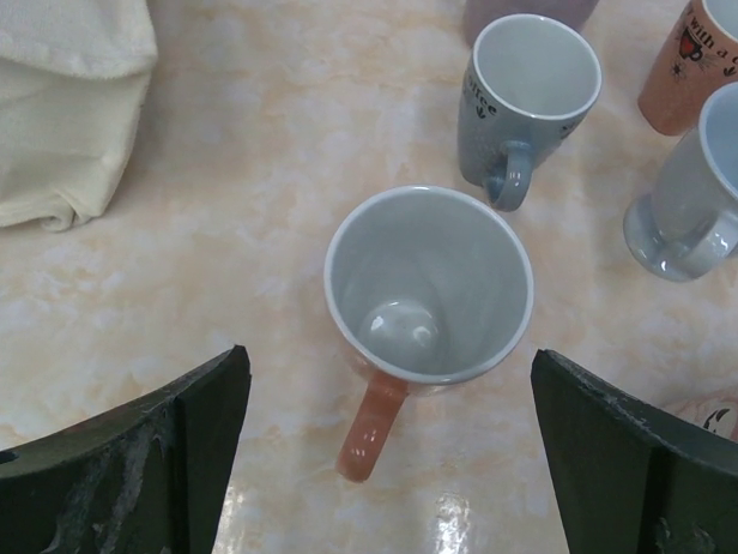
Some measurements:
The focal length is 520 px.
The lateral move that lines the hand up with the brown mug at <706, 60> is seven inches right.
Along where the gripper points, the separation between its tips and the brown mug at <706, 60> is nine inches.
With respect to the fingers, the orange mug at <428, 266> is located on the right.
Measured along the approach axis, the fingertips are short of the orange mug at <428, 266> by four inches.
